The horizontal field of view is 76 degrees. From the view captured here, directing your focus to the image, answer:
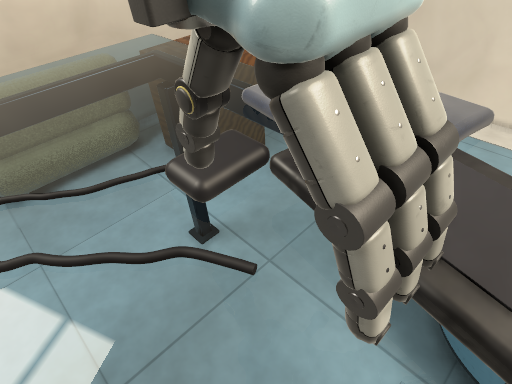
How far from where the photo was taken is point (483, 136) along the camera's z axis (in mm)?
1671

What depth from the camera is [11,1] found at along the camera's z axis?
4.485ft

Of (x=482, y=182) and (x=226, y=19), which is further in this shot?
(x=482, y=182)

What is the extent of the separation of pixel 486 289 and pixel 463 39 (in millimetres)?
1921

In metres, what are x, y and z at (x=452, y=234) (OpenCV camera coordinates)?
(0.142, 0.031, 0.234)

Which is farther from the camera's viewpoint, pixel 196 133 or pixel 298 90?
pixel 196 133

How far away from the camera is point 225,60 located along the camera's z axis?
181mm

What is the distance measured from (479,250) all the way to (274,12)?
0.713 feet

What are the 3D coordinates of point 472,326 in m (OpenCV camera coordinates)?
(0.128, 0.079, 0.192)

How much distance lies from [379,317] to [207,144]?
17.6 centimetres

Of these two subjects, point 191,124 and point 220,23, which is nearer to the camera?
point 220,23

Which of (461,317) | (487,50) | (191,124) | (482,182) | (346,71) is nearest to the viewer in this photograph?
(346,71)

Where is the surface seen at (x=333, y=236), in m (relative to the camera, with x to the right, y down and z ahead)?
(0.031, 0.018, 0.131)

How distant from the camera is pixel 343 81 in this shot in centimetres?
12.7

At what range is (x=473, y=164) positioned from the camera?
0.962 ft

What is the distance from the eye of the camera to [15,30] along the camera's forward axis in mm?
1418

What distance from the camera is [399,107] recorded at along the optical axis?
133 mm

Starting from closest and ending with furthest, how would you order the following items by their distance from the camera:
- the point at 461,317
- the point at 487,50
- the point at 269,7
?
1. the point at 269,7
2. the point at 461,317
3. the point at 487,50

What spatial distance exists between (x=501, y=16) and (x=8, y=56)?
2.255 metres

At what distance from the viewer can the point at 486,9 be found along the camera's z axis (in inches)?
60.55

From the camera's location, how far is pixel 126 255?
11.24 inches

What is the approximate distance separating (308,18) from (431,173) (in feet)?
0.322
